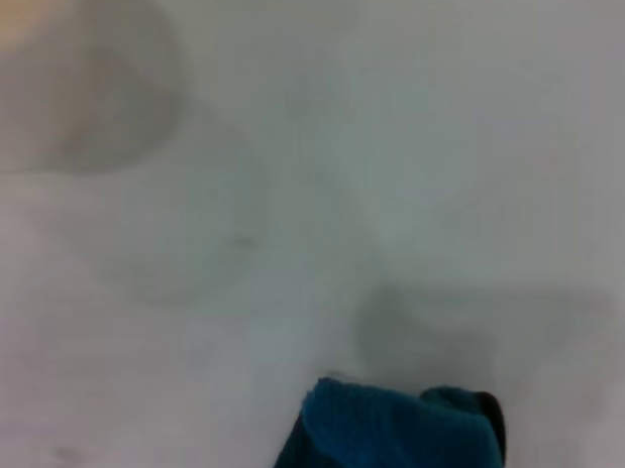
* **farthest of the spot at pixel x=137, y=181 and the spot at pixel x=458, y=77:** spot at pixel x=458, y=77
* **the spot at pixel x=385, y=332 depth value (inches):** 8.6
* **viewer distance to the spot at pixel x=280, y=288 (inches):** 8.5
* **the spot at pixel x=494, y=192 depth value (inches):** 9.6
